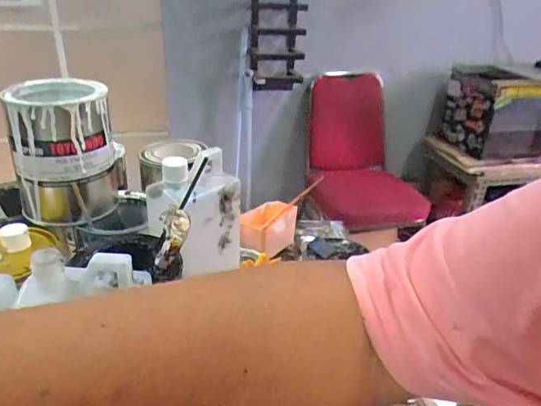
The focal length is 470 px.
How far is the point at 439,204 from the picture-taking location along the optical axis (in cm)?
206.1

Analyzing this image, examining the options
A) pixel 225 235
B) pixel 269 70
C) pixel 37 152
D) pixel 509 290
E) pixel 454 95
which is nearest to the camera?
pixel 509 290

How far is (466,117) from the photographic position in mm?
2448

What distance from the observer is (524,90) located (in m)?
1.986

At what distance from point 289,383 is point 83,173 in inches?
14.54

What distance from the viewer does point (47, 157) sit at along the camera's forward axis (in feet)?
1.546

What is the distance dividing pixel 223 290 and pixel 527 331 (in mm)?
146

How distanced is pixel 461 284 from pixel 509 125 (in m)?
2.086

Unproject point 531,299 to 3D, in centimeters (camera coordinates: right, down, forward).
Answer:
(12.3, 4.6, 22.6)

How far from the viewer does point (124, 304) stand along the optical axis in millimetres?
180

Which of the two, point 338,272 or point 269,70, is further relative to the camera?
point 269,70

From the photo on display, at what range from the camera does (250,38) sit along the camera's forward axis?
1.549 metres

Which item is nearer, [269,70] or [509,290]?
[509,290]

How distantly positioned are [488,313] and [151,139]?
196.3 cm

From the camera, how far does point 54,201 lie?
519 millimetres

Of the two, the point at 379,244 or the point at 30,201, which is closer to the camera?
the point at 30,201

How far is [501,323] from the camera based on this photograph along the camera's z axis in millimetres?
230

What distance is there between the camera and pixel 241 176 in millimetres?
2859

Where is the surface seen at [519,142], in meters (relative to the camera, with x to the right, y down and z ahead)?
(1.097, -0.269, 2.106)

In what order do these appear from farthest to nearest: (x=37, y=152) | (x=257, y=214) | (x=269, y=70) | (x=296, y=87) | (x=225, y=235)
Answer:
1. (x=296, y=87)
2. (x=269, y=70)
3. (x=257, y=214)
4. (x=225, y=235)
5. (x=37, y=152)

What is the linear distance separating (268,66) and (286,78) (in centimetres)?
20.7

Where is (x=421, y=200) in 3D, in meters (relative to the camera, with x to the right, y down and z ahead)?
(0.707, -0.014, 2.213)

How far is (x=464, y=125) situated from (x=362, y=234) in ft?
3.315
